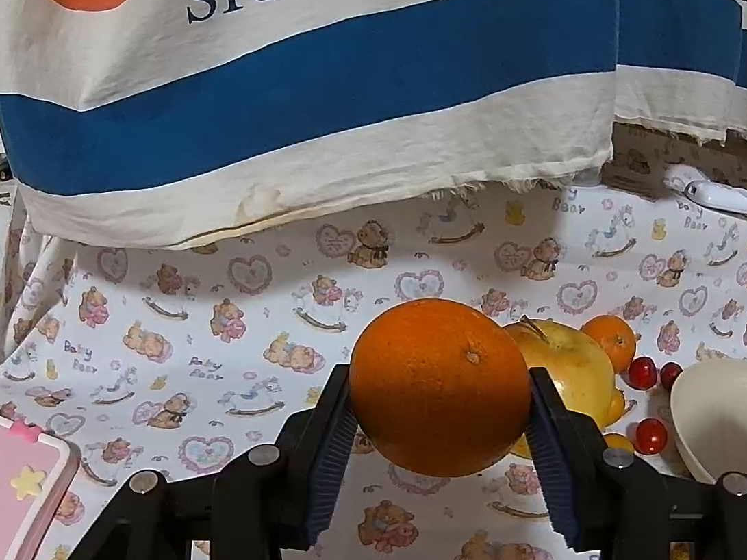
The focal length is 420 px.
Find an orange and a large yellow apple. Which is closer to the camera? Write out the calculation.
Orange: pixel (439, 383), depth: about 9.6 cm
Large yellow apple: pixel (580, 370), depth: about 22.0 cm
Comparison: 9.6 < 22.0
Answer: orange
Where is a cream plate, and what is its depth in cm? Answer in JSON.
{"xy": [744, 416], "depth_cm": 25.9}
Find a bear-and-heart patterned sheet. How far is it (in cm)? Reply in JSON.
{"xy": [166, 361], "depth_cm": 28.6}
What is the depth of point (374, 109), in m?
0.219
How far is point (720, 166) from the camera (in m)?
0.433
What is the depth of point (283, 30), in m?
0.203
